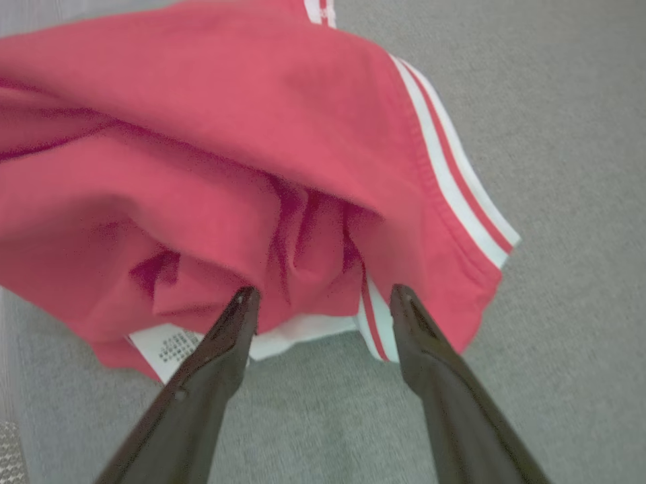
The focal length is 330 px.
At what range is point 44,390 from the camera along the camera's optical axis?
0.186 m

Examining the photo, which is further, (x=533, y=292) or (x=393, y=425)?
(x=533, y=292)

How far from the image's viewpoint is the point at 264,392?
0.191 m

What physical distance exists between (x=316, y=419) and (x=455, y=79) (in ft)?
1.040

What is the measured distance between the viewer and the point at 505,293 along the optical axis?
238 mm

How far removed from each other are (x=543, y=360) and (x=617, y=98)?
31.8 cm

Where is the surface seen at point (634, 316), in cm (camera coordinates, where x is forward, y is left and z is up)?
(25.1, -23.8, -5.7)

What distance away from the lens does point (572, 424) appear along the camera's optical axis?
0.696ft

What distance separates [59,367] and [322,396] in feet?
0.500

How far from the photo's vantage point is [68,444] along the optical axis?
178 mm

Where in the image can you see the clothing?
(194,169)

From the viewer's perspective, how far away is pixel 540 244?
0.258 m

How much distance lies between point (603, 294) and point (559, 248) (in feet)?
0.151

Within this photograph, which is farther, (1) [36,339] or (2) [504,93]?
(2) [504,93]

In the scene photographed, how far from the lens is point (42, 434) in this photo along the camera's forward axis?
0.591 feet

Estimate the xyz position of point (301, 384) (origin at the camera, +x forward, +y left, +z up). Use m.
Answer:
(0.195, 0.013, -0.084)

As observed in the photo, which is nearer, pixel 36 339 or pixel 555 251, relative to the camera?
pixel 36 339

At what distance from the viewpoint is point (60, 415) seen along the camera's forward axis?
0.597 ft
